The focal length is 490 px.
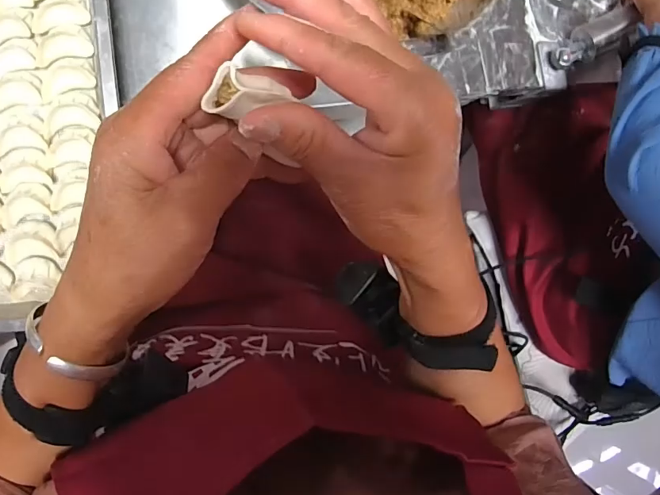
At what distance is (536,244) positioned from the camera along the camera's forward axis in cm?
55.6

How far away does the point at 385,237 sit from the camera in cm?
21.4

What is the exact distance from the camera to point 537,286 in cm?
56.3

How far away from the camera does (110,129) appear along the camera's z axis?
16.9cm

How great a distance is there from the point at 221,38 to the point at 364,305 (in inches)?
7.53

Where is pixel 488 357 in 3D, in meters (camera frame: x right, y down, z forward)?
(0.099, 0.068, 0.282)

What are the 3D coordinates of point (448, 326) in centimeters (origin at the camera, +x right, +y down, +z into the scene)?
(6.8, 4.5, 26.7)

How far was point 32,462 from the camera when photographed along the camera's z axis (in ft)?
0.72

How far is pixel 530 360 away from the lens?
0.64m

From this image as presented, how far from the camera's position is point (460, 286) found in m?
0.25

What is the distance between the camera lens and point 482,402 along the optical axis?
1.012 feet

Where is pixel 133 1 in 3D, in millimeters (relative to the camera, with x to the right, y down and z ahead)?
(-172, -224, 377)

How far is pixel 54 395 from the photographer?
0.21m
